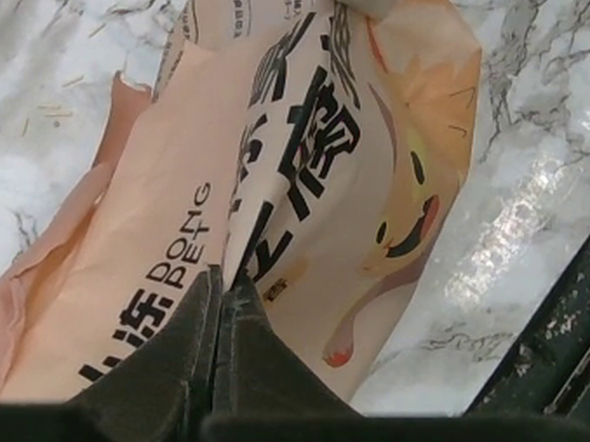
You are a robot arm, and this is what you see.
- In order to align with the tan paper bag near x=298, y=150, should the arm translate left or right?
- Right
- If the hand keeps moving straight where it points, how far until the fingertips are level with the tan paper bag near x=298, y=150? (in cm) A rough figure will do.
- 2 centimetres
